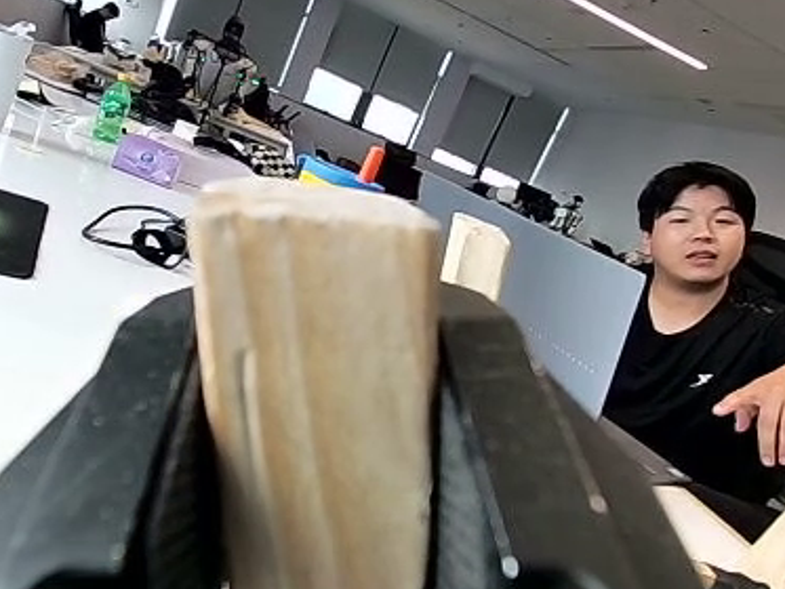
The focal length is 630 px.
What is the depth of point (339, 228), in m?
0.06
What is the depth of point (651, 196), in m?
1.20
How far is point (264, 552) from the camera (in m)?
0.07
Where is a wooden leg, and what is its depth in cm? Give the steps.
Pixel: (314, 276)
Edge pixels: (217, 444), (428, 444)
Span in the image = 428 - 217 = 211 px
Actual span ≈ 2.2 cm
Distance from the camera = focal length * actual span / span in the image = 630 * 2.2 / 211 = 6.6 cm
